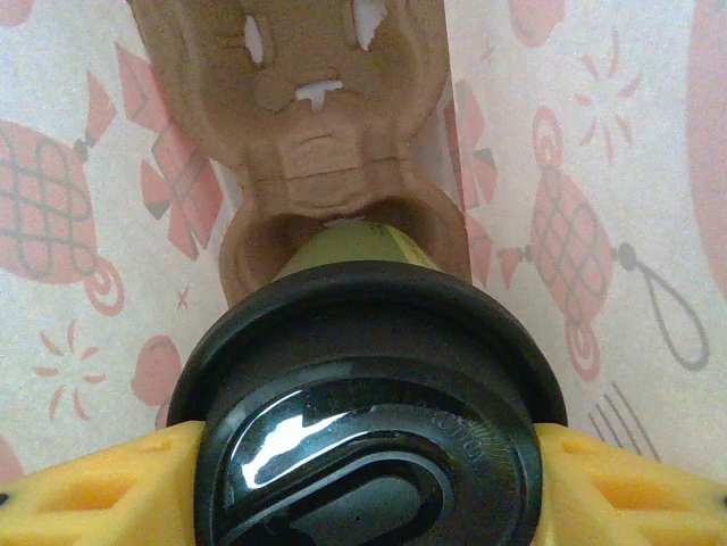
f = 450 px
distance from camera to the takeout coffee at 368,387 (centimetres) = 7
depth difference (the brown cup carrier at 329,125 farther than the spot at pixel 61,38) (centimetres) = 6
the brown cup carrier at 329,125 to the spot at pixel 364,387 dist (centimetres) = 13
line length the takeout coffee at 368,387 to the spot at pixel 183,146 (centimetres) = 14
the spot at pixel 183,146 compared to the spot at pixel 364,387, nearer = spot at pixel 364,387
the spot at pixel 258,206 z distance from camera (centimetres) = 18
